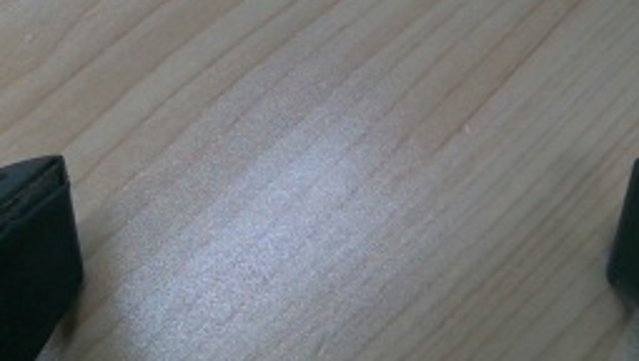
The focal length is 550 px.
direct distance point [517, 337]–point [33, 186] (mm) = 80
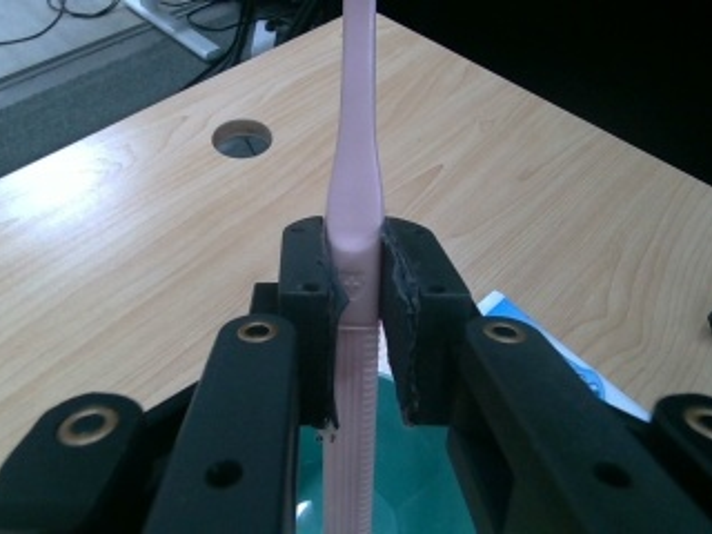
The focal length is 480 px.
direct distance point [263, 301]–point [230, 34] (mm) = 1734
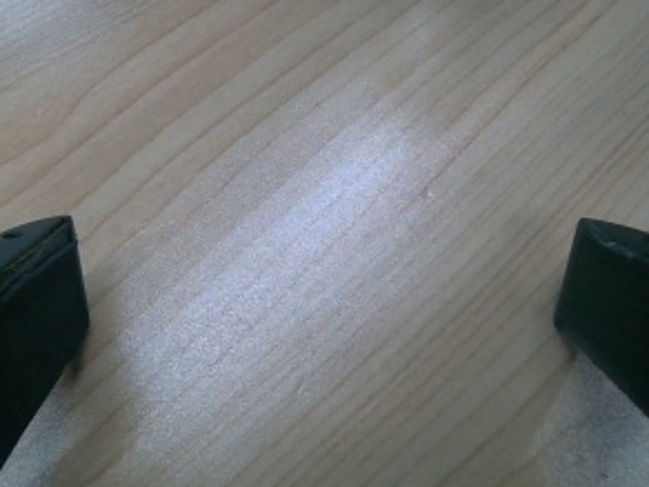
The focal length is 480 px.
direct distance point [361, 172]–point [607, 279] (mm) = 54
